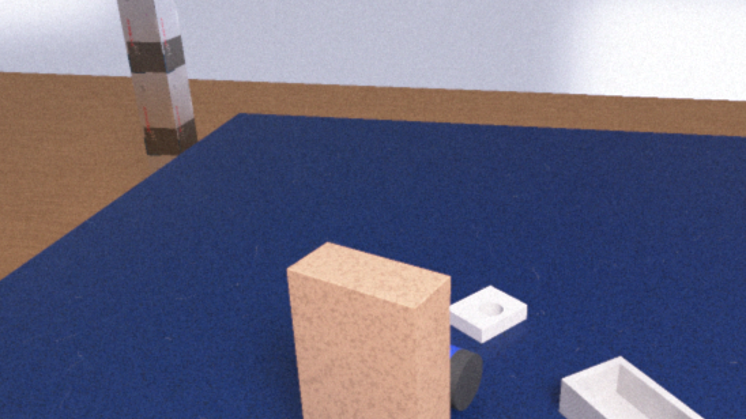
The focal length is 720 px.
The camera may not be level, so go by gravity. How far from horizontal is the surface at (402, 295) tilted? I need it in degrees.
2
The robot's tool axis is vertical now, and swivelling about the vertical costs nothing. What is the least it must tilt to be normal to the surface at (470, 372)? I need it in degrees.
89
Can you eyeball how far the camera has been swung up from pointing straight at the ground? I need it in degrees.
66
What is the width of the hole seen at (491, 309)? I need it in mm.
26
